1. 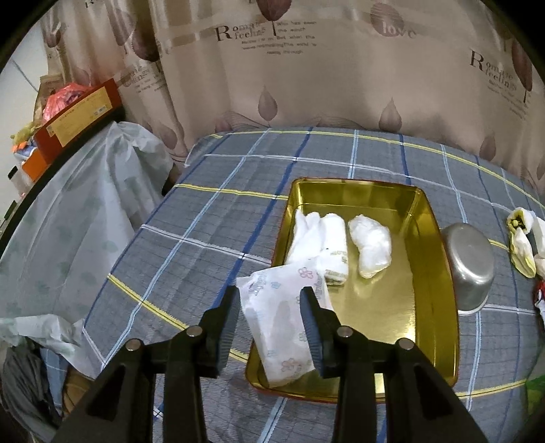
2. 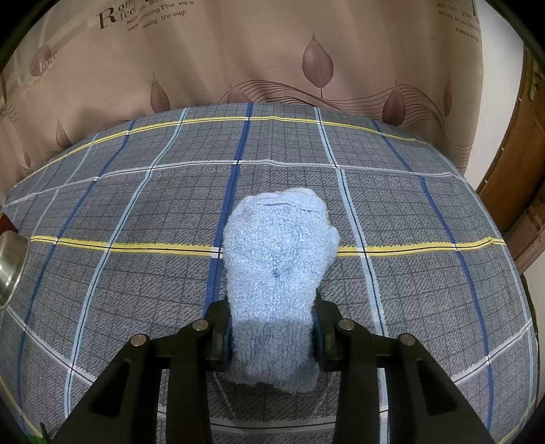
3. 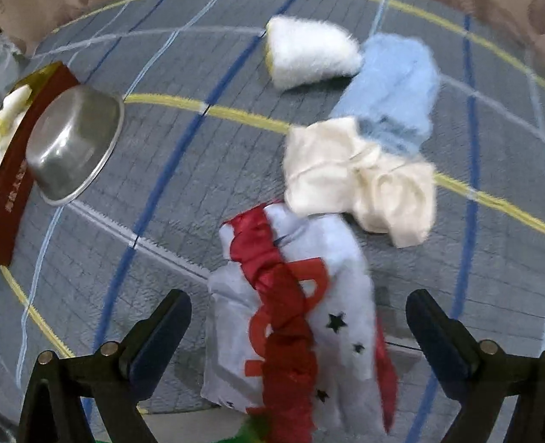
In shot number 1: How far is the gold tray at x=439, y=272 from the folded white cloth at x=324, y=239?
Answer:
roughly 5.2 inches
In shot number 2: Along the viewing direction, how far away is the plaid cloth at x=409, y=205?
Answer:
roughly 6.8 inches
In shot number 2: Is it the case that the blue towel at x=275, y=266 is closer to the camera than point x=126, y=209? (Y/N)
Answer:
Y
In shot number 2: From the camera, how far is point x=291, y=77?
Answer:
roughly 10.5 inches
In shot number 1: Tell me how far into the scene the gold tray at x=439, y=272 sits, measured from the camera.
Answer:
roughly 6.2 inches
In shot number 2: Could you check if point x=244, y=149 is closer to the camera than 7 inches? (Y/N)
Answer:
N
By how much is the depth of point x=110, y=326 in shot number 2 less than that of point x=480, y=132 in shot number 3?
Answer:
2.2 inches
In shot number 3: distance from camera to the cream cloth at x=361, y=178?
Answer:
roughly 4.6 inches
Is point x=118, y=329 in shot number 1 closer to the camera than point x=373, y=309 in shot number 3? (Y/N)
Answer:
N
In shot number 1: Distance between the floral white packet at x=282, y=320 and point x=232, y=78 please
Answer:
roughly 20.3 inches
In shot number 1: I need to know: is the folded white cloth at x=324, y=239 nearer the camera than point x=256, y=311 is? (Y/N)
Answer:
N
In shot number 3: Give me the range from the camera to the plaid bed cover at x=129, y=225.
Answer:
roughly 6.4 inches
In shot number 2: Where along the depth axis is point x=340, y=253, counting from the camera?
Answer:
roughly 5.5 inches
